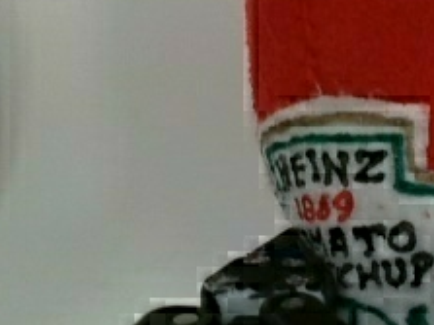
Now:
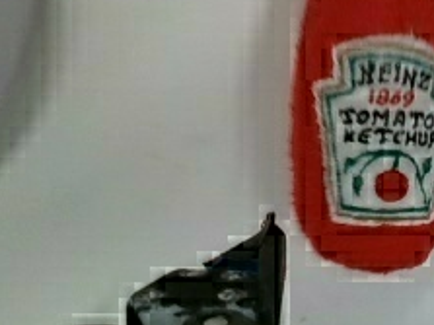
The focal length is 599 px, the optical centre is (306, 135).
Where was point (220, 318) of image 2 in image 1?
on the gripper
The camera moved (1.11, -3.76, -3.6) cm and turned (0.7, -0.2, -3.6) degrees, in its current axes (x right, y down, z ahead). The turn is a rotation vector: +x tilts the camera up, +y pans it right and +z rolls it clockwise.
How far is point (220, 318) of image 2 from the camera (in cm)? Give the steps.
In image 1: it moves with the camera, so can't triangulate
Estimated depth ≈ 10.3 cm
